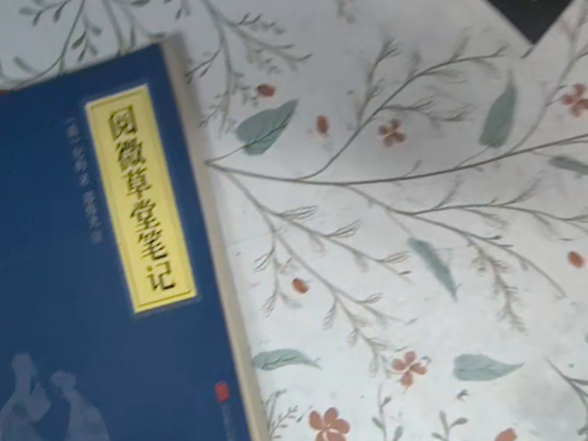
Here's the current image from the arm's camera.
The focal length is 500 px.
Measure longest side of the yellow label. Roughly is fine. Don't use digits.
nine centimetres
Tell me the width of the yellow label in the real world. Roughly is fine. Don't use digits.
three centimetres
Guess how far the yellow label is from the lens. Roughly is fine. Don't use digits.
twenty-two centimetres
